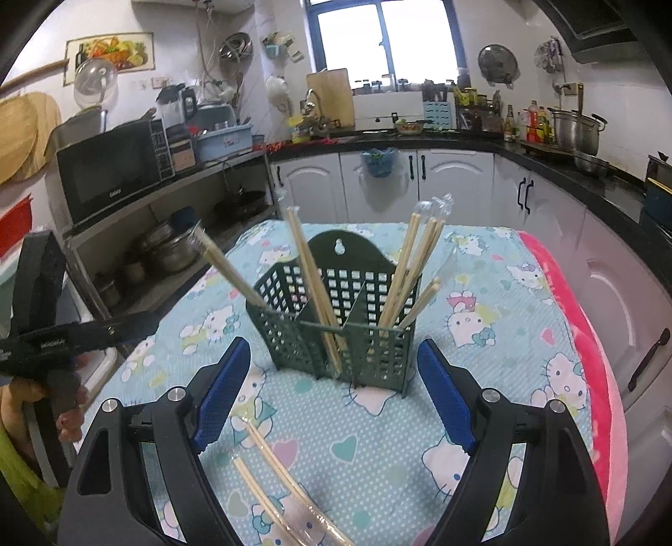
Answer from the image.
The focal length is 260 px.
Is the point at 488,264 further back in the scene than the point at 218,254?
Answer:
yes
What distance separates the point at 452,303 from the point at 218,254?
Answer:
Roughly 12.9in in a straight line.
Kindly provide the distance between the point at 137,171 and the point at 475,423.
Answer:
39.3in or so.
